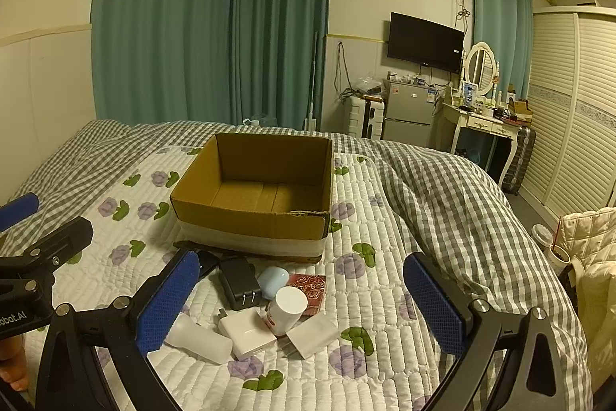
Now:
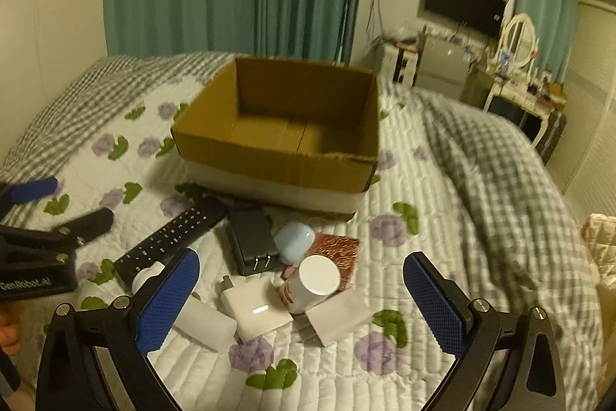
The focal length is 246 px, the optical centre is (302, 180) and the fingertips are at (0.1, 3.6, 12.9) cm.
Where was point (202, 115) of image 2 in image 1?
[191, 185]
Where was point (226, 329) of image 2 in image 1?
[224, 345]
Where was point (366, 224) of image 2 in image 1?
[332, 263]
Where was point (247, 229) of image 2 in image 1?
[235, 272]
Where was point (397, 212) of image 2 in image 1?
[356, 251]
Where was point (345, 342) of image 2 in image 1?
[320, 354]
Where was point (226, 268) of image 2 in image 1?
[221, 304]
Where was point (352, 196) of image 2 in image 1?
[315, 242]
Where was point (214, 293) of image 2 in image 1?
[212, 324]
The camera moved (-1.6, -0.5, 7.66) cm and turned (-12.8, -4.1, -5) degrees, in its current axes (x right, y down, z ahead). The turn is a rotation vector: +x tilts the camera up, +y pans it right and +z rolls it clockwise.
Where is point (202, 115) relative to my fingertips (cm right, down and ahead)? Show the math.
In image 1: (191, 185)
Lens distortion: too large to triangulate
Depth by eye ≈ 29.1 cm
Right of the camera ≈ -13.0 cm
Down from the camera ≈ -8.4 cm
Offset = (right, down, depth) − fingertips = (-13.0, -8.4, 29.1) − (0.1, 3.6, 12.9) = (-13.1, -12.0, 16.2) cm
Is that point where the fingertips would close? no
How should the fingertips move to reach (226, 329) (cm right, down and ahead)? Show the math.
In image 1: (224, 345)
Lens distortion: too large to triangulate
Depth by eye ≈ 16.6 cm
Right of the camera ≈ -6.1 cm
Down from the camera ≈ 12.1 cm
Offset = (right, down, depth) − fingertips = (-6.1, 12.1, 16.6) − (0.1, 3.6, 12.9) = (-6.2, 8.5, 3.7) cm
Is that point where the fingertips would close? no
